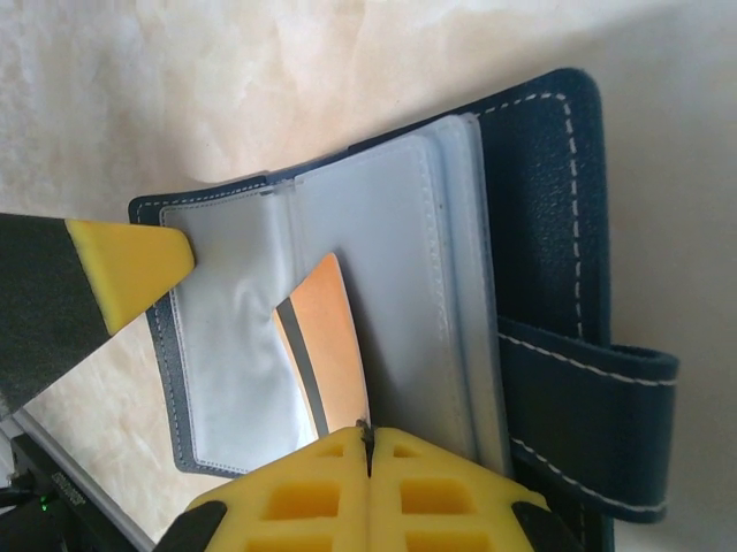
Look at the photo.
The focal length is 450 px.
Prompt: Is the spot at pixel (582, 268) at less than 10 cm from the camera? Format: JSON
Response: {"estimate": true}

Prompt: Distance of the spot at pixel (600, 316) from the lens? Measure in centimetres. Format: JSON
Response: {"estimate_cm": 7.6}

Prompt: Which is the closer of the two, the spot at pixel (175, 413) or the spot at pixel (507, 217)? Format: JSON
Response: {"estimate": "spot at pixel (507, 217)"}

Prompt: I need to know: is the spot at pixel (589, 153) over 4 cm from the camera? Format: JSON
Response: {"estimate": true}

